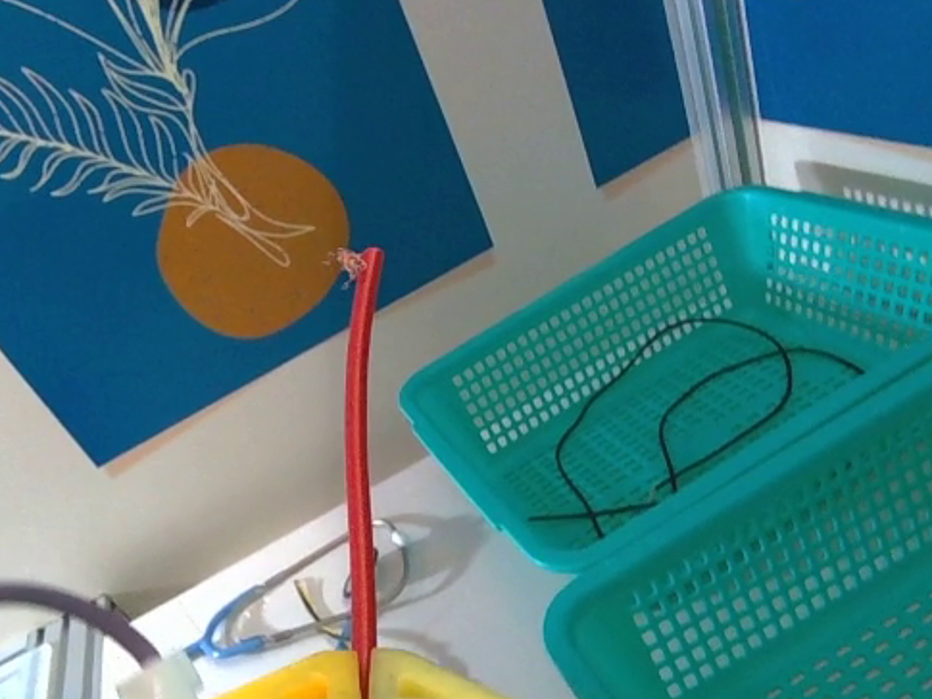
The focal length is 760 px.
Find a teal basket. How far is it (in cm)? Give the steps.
Position in the image: (852, 281)
Endpoints: (467, 494), (922, 219)
Apparent span = sqrt((922 - 467)**2 + (494 - 219)**2) = 532 px
True span ~ 35.2 cm
Depth = focal length * true span / apparent span = 760 * 35.2 / 532 = 50.3 cm
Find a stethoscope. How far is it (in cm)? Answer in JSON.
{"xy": [216, 642], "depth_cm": 63.4}
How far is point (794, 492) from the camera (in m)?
0.396
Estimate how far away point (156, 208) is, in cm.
59.9
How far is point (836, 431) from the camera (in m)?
0.395
